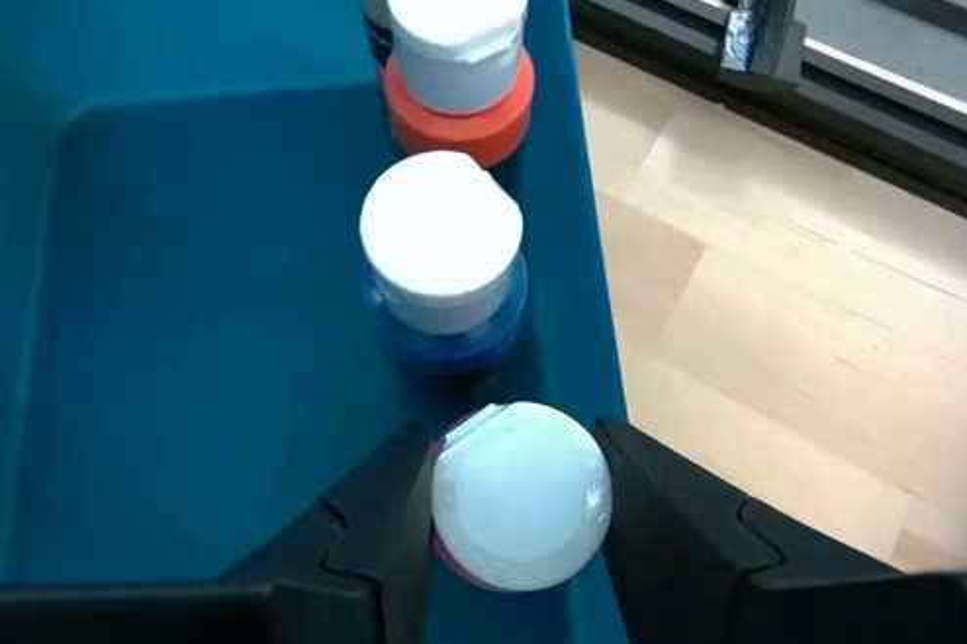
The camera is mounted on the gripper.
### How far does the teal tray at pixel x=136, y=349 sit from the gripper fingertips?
about 6.1 inches

